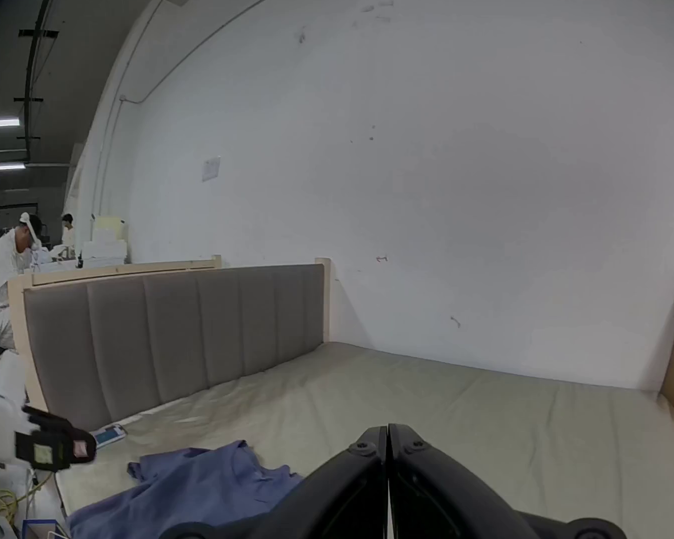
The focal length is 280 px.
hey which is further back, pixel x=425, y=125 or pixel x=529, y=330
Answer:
Pixel x=425, y=125 is further.
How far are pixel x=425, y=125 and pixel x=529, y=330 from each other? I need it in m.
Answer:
About 0.90 metres.
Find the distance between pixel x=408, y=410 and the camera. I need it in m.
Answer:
Close to 0.65 metres.
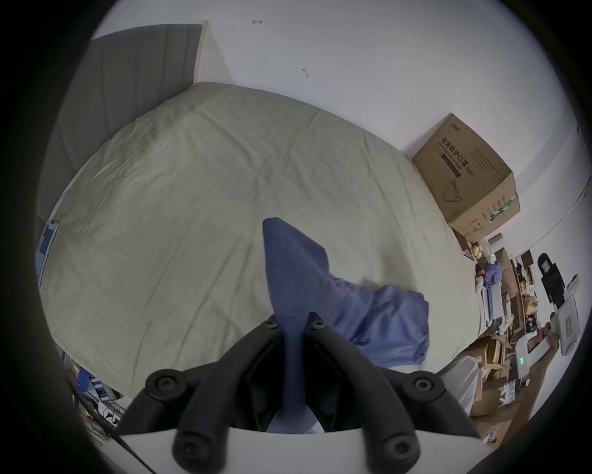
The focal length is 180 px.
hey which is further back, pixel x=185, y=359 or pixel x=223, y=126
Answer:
Pixel x=223, y=126 is further.
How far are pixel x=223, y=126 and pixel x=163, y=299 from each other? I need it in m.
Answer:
About 0.46 metres.
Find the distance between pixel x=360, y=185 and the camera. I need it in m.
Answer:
Close to 0.48 metres.
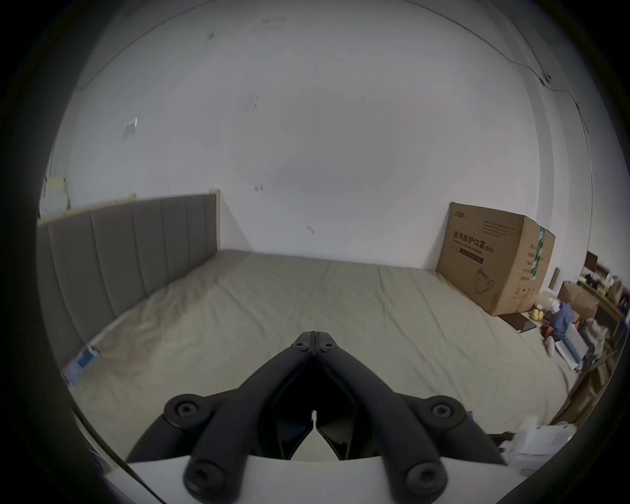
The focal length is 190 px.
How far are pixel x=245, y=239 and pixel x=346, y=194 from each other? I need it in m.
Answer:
About 0.66 metres.
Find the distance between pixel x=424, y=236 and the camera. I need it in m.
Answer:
Close to 1.08 metres.
